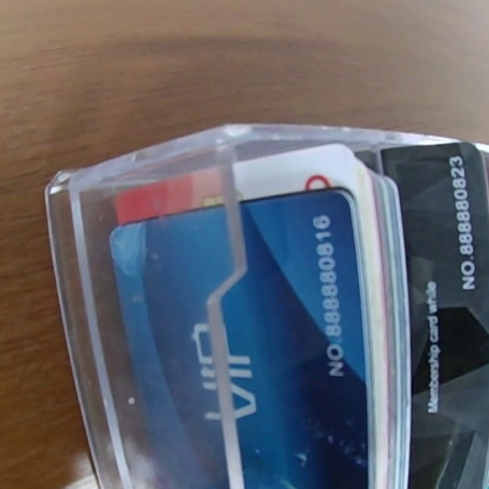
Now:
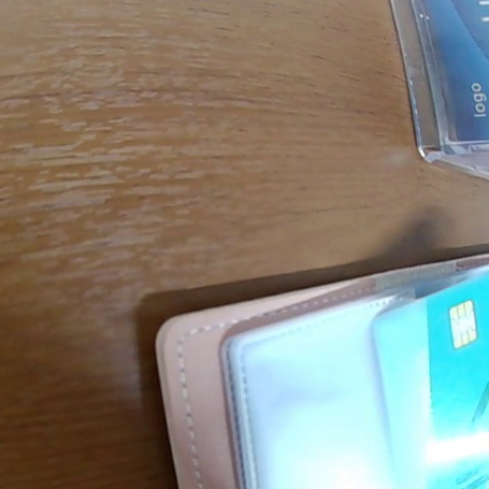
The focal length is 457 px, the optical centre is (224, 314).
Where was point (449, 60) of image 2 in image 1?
[163, 457]
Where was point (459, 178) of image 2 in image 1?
out of view
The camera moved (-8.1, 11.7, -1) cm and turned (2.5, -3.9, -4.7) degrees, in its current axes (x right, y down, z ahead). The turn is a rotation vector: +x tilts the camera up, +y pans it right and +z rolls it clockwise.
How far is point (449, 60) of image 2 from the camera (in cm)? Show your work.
In image 1: (163, 457)
Lens distortion: too large to triangulate
Estimated depth ~ 11.1 cm
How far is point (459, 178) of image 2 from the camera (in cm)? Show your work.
In image 1: out of view, so can't triangulate
Estimated depth ~ 13.1 cm
